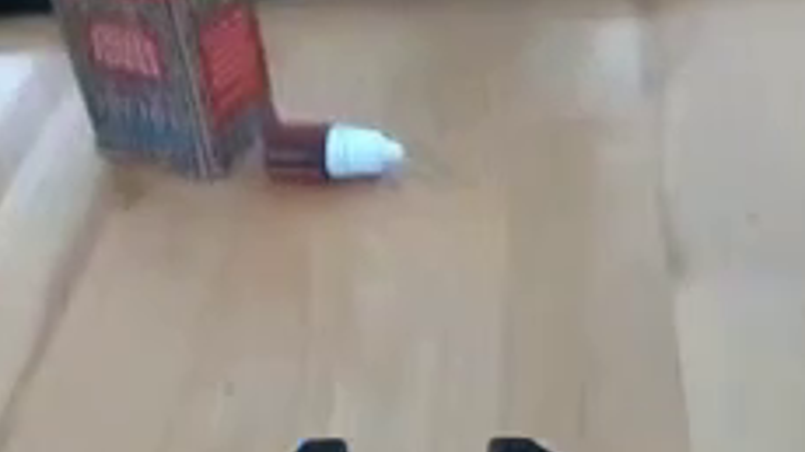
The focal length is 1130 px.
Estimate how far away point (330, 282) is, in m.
0.36
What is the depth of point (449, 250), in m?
0.36
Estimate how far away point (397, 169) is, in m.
0.40
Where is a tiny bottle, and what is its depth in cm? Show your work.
Location: (316, 148)
Opposite edges: (267, 152), (404, 152)
Apparent span = 404 - 267 = 137 px
Real span ≈ 4.7 cm
Distance from the camera = focal length * real span / apparent span = 1130 * 4.7 / 137 = 38.8 cm
